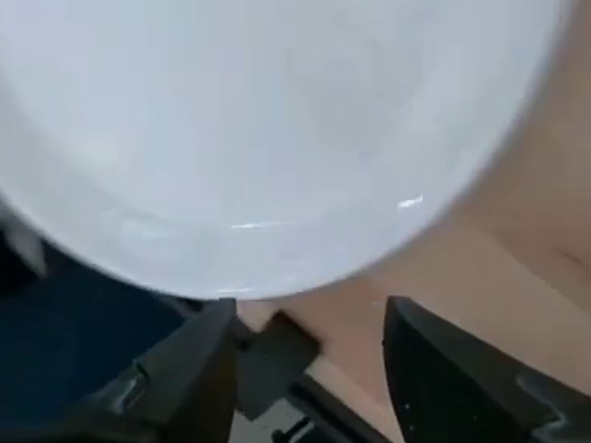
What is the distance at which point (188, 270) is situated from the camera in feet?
0.630

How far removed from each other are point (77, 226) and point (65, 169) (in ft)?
0.084

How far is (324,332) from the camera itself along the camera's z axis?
20.4 centimetres

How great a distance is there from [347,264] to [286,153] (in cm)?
4.5

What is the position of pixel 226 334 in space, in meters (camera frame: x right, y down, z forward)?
(-0.012, 0.019, 0.087)

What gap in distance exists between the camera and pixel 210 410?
0.251 feet

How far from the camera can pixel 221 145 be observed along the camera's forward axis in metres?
0.189

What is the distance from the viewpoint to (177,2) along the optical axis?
17.7 centimetres

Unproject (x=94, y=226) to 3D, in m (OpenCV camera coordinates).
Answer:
(-0.078, 0.002, 0.195)

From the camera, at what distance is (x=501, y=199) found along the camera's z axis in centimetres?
17.3

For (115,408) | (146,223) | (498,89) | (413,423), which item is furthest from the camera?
(146,223)

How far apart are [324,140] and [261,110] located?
0.081 feet

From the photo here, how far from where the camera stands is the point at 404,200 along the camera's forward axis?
172 mm

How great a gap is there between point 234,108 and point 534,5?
97 mm

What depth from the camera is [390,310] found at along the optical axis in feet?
0.339

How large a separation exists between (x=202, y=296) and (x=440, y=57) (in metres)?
0.114

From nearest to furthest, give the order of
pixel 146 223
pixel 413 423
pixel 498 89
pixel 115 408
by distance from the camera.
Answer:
pixel 115 408
pixel 413 423
pixel 498 89
pixel 146 223

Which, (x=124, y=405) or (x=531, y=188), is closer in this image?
(x=124, y=405)

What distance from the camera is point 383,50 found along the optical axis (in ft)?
0.539

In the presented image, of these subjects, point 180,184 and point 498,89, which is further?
point 180,184

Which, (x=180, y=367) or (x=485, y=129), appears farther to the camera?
(x=485, y=129)

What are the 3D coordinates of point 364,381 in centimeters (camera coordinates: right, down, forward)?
(2.7, 6.3, 20.5)

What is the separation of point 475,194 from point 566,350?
0.213 feet
